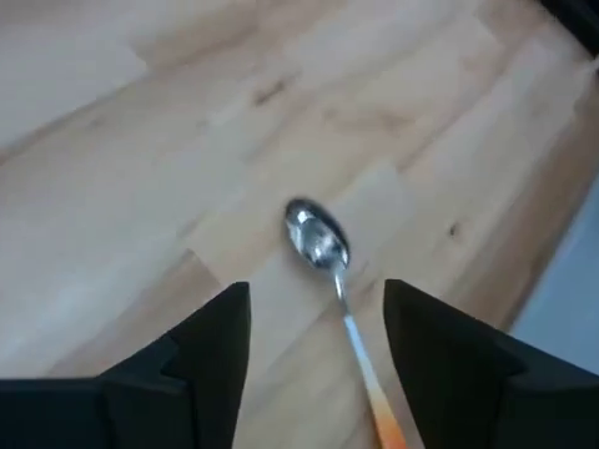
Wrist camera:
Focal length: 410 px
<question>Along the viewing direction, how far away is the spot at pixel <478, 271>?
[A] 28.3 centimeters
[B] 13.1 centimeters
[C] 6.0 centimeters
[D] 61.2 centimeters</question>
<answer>A</answer>
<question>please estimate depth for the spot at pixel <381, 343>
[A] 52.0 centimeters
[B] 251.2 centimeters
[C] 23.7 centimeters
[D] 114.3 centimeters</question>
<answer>C</answer>
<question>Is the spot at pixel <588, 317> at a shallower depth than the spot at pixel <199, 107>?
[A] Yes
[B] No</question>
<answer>B</answer>
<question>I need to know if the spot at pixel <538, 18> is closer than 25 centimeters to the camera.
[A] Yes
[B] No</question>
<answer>B</answer>
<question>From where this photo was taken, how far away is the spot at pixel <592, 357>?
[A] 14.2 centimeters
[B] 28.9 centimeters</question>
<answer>B</answer>
